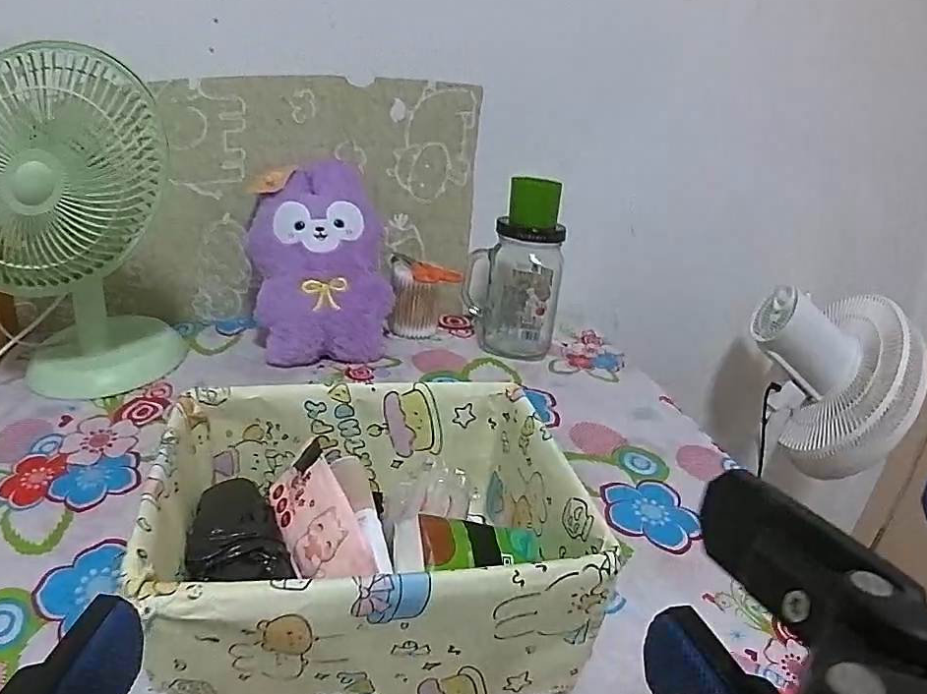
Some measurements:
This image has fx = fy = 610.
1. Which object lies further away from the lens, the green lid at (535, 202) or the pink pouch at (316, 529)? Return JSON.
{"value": "green lid"}
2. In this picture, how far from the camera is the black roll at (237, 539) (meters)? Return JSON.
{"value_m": 0.269}
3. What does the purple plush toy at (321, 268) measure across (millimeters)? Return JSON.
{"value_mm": 129}
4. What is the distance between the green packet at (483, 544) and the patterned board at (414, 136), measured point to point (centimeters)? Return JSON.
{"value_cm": 51.9}
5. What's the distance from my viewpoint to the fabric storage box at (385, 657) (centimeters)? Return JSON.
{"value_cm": 22.8}
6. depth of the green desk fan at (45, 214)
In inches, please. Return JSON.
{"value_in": 15.4}
